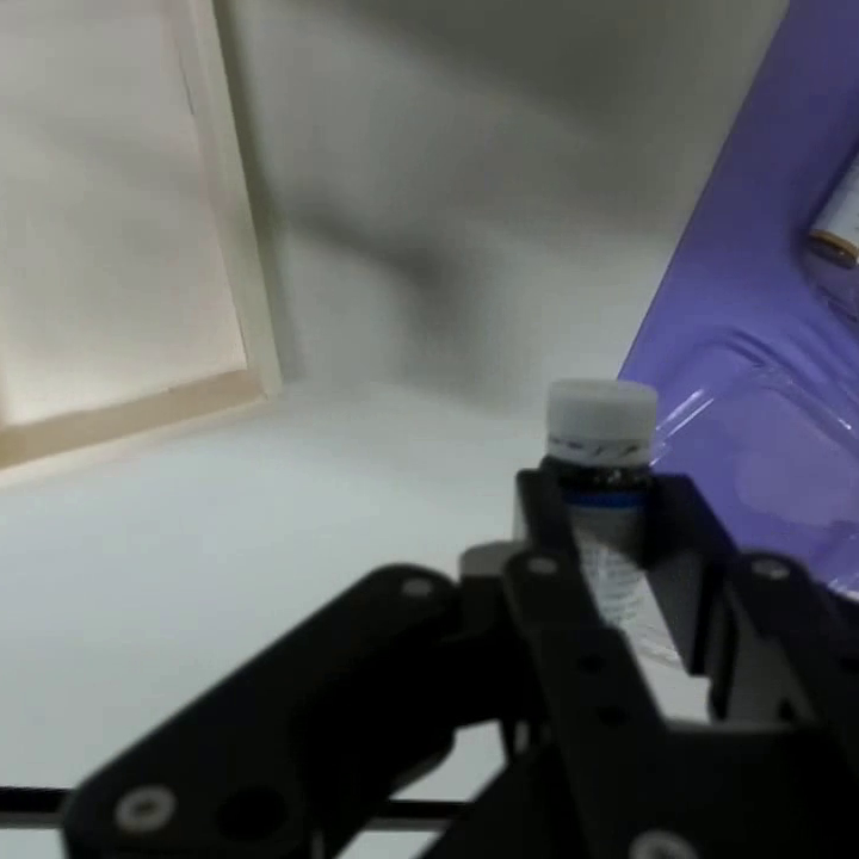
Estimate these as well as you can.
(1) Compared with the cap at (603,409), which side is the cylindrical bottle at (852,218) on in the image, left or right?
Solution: right
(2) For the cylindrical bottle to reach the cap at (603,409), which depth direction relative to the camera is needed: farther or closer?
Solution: closer
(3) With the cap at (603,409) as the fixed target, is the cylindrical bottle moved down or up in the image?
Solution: down
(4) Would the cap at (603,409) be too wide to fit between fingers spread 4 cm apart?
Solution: no
